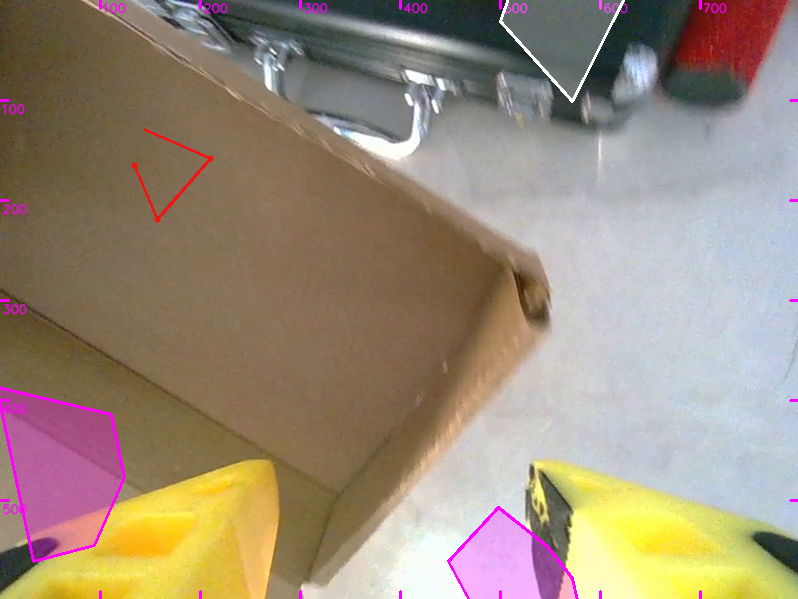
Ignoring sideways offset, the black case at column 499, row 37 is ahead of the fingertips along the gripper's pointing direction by 17.7 cm.
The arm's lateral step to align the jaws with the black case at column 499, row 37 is 4.5 cm right.
